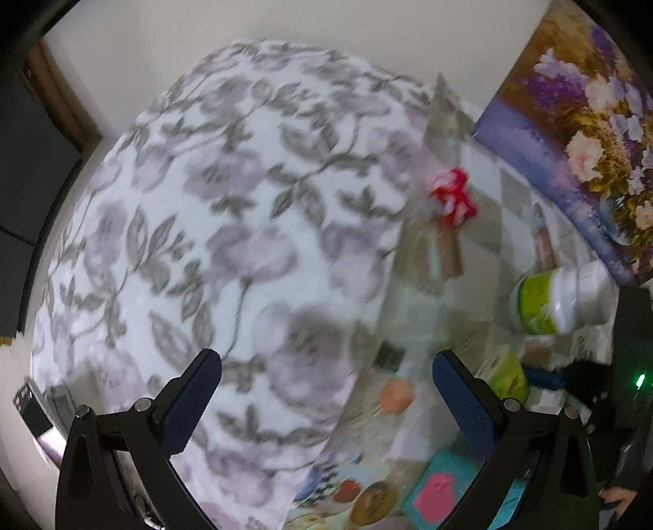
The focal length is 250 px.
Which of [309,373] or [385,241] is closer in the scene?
[309,373]

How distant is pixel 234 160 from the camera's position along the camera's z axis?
0.189 m

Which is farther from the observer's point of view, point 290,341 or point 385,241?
point 385,241

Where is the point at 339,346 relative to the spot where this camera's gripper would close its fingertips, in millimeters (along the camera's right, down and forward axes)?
(10, 12, 40)

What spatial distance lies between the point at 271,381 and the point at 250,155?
7.21 inches

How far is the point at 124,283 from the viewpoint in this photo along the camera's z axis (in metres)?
0.157

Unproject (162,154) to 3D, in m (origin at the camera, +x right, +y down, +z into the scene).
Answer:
(-0.159, -0.122, 0.183)

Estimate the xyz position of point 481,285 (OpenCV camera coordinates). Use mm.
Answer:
(141, 5, 195)

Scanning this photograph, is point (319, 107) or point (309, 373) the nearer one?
point (309, 373)

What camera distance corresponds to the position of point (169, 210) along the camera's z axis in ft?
0.569

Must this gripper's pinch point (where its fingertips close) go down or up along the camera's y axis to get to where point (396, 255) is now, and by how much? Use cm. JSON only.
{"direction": "up", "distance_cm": 5.2}

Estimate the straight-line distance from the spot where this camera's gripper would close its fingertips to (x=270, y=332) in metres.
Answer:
0.052

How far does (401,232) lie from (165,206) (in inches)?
7.59

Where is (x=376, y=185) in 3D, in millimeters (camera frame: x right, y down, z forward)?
(44, -81, 200)

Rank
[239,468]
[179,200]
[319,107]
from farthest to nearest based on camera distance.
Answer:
[319,107], [179,200], [239,468]

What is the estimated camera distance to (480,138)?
23.1 centimetres

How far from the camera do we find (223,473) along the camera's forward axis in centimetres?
13.8

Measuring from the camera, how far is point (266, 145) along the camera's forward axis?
19.6 cm

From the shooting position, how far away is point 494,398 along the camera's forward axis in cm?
6.7

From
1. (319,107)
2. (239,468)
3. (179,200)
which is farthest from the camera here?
(319,107)

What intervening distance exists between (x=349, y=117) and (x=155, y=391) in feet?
0.990

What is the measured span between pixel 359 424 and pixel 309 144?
0.233 m

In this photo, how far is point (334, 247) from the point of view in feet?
0.604

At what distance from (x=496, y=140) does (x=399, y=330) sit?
269 millimetres

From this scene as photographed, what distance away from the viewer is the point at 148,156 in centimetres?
18.1

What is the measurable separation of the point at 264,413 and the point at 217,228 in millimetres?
141

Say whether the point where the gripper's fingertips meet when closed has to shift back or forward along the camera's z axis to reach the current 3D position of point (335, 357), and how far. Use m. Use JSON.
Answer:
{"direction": "forward", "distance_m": 0.038}
